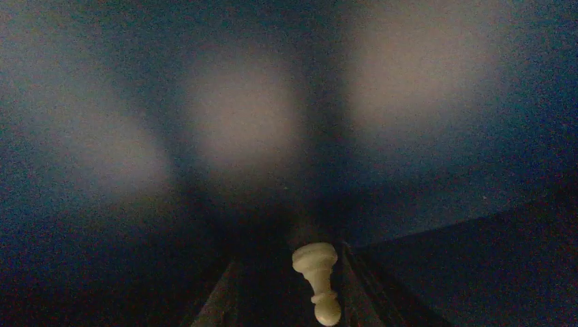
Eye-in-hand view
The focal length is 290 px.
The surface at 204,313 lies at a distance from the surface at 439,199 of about 75 mm.
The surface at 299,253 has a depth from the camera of 101 mm.
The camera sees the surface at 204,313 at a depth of 63 mm.
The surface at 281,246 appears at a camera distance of 100 mm.
